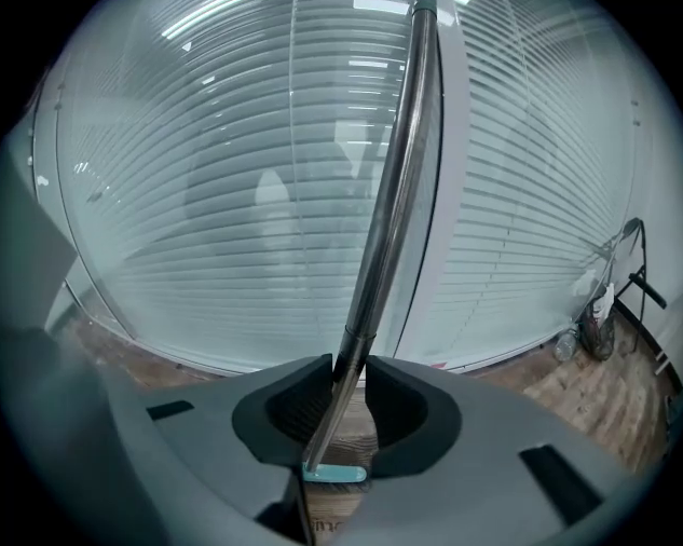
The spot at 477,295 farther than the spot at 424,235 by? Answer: 4.1 centimetres.
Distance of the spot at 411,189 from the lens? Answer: 6.9 centimetres.
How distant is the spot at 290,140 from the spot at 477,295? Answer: 34.2 centimetres.
